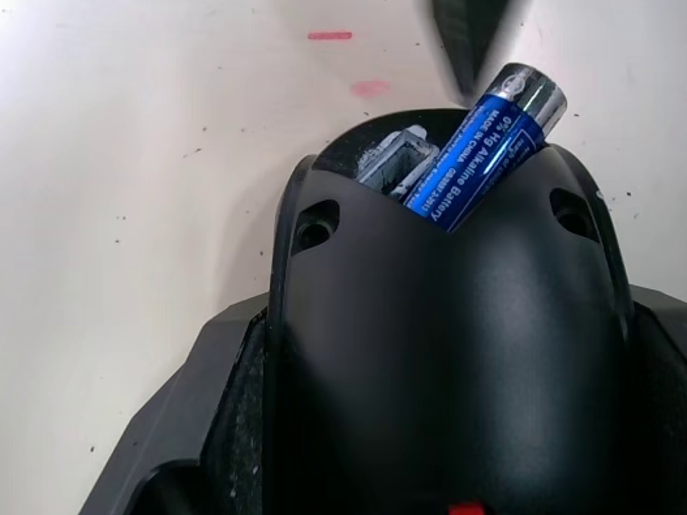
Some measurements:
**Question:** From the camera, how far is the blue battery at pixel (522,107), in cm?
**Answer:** Approx. 8.5 centimetres

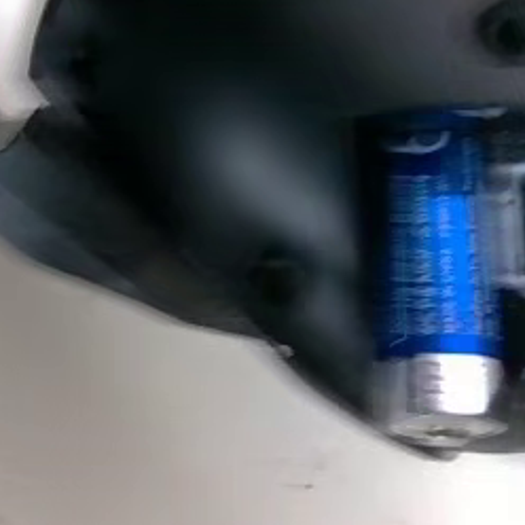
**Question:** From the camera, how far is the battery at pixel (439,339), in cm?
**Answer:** Approx. 10.7 centimetres

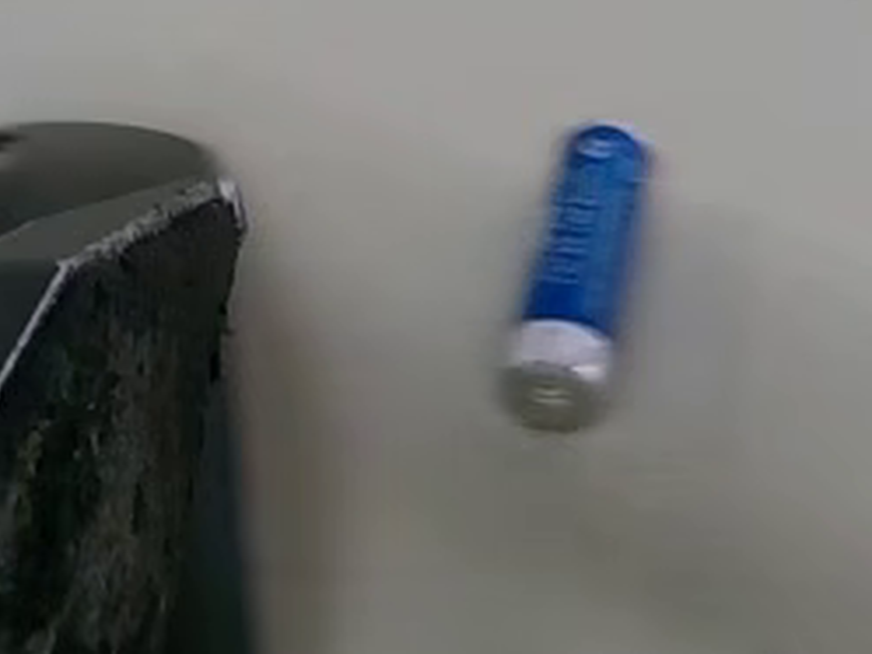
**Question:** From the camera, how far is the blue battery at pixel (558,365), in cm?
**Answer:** Approx. 17.6 centimetres

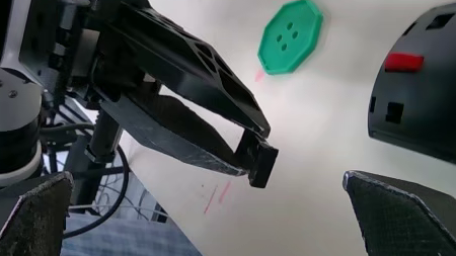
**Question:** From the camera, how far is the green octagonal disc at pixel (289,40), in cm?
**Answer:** Approx. 24.0 centimetres

